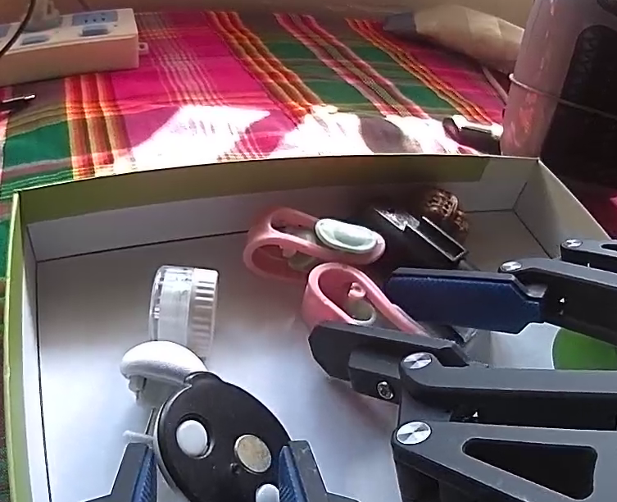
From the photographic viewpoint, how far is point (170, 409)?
111 mm

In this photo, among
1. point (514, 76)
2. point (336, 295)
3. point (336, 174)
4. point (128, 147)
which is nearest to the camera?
point (336, 295)

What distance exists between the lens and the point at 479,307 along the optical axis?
0.151 metres

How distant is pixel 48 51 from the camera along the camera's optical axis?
0.921 ft

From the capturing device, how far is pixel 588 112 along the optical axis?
0.255 m

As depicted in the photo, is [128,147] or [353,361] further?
[128,147]

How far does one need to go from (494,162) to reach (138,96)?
203 mm

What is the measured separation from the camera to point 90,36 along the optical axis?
0.293 meters

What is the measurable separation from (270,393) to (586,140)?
0.790 feet

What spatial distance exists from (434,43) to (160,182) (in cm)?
38.6

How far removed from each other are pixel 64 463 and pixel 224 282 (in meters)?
0.086

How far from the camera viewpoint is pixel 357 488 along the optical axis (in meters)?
0.135

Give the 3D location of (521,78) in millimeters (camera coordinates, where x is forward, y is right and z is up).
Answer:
(266, 126, 103)

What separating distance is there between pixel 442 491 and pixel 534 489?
0.062ft

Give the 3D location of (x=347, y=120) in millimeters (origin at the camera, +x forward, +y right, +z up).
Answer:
(295, 25, 78)

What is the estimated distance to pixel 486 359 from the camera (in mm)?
183

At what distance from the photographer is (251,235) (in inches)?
7.08

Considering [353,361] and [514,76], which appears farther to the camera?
[514,76]

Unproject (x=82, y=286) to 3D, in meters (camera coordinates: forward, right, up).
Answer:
(0.167, -0.080, -0.011)

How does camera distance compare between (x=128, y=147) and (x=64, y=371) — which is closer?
(x=64, y=371)

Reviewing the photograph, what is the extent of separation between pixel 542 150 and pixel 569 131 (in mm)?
22

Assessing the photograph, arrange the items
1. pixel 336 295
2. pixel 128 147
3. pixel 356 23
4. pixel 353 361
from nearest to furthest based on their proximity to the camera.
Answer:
pixel 353 361 < pixel 336 295 < pixel 128 147 < pixel 356 23

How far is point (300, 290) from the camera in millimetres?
186
